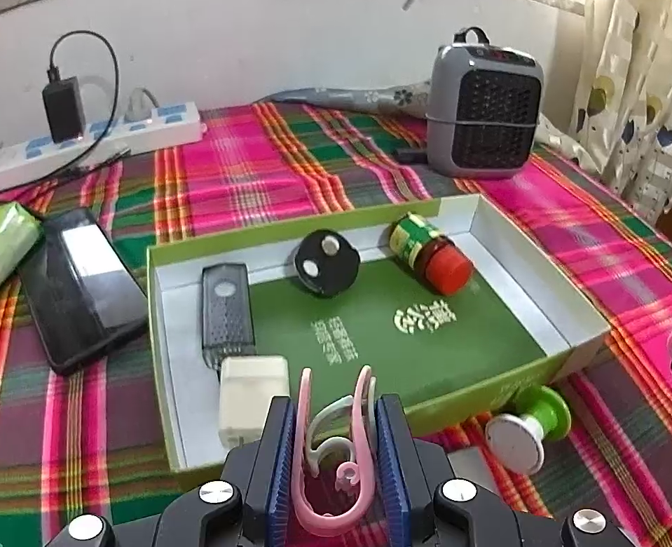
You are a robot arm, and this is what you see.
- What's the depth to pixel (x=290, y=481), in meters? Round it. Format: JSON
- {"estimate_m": 0.09}
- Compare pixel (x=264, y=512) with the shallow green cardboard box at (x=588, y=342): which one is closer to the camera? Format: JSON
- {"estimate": "pixel (x=264, y=512)"}
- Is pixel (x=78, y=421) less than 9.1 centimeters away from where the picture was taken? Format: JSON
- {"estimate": false}
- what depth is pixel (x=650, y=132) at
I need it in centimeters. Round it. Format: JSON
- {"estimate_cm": 66}
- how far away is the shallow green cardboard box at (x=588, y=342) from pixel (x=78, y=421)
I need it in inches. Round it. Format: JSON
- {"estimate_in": 11}
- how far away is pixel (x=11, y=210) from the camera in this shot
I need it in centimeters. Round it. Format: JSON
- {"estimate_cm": 24}
